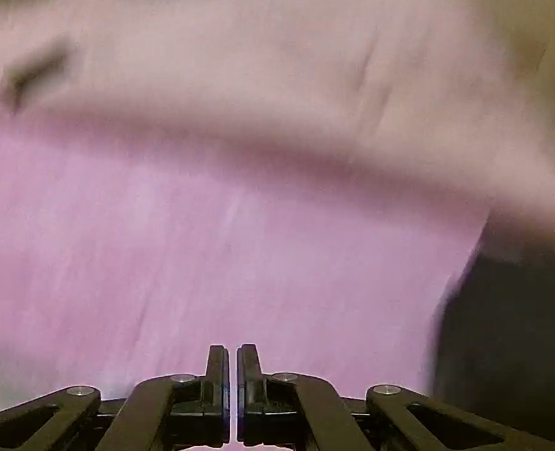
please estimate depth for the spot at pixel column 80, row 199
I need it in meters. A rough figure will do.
That's 0.62 m.
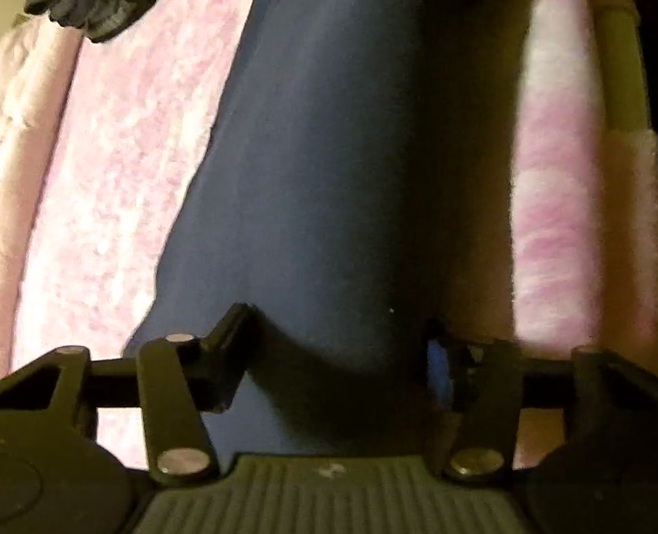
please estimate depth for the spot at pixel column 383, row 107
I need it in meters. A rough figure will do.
That's 0.12 m.
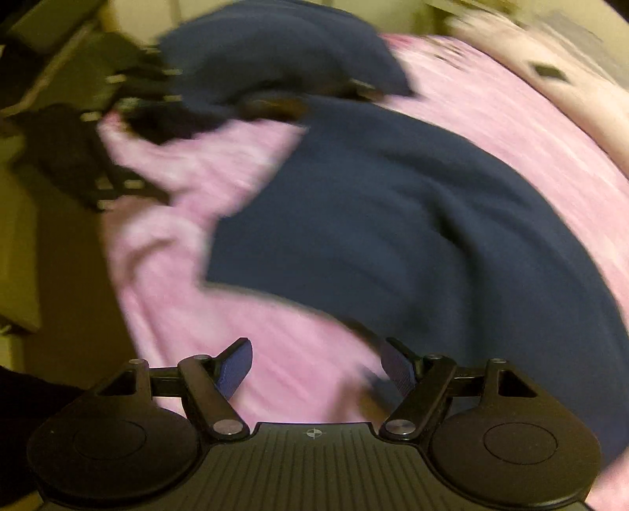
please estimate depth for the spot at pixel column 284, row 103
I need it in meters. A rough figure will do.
That's 0.33 m.
